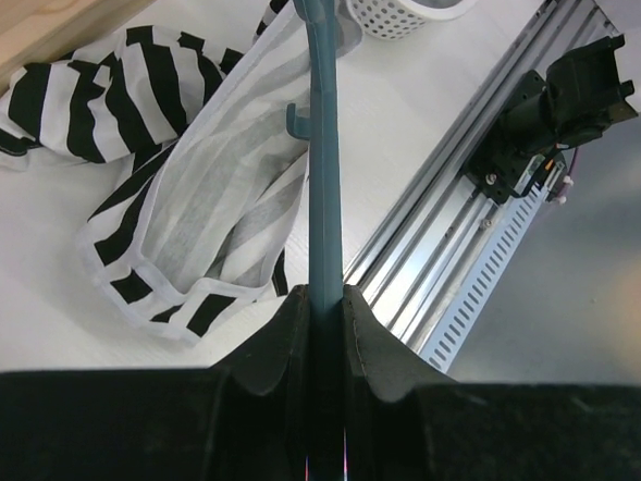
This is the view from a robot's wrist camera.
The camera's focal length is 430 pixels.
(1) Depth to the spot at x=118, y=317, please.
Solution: Approximately 34.3 cm
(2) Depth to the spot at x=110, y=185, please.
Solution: Approximately 35.5 cm
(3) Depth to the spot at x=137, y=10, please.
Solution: Approximately 37.9 cm
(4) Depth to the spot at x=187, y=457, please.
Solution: Approximately 3.2 cm
